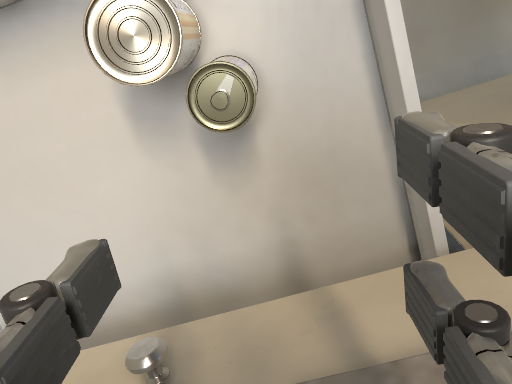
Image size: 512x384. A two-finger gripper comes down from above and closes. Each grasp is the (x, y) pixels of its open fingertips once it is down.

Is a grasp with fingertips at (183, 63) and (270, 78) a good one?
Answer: Yes

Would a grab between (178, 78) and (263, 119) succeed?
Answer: Yes

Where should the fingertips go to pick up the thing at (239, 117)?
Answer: [[186, 65], [261, 119]]

